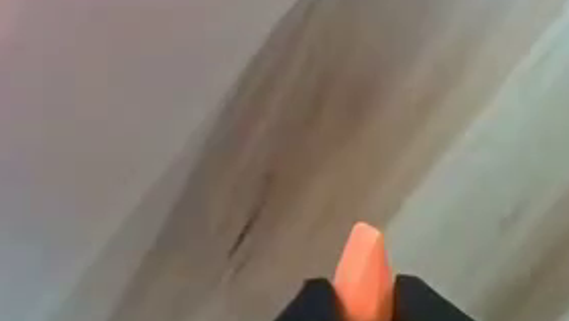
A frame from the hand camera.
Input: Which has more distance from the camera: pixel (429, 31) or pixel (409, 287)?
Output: pixel (429, 31)
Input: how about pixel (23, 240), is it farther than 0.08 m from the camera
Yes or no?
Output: yes
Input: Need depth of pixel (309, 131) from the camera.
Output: approx. 0.141 m
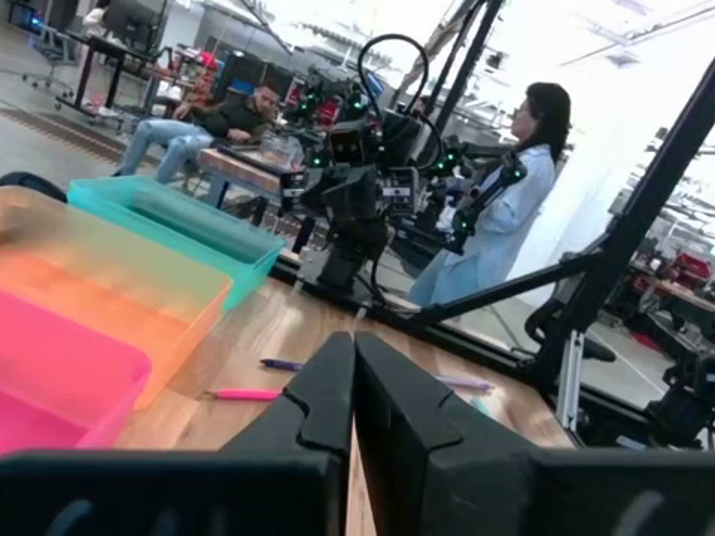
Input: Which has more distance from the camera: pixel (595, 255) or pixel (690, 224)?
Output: pixel (690, 224)
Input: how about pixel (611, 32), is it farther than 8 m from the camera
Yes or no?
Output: no
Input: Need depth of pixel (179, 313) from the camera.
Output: approx. 0.505 m
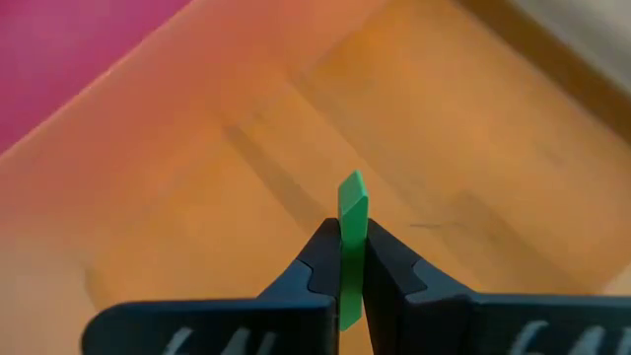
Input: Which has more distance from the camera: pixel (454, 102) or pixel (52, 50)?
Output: pixel (52, 50)
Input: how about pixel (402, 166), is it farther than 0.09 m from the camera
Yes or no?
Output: yes
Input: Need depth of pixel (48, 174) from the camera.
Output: approx. 0.168 m
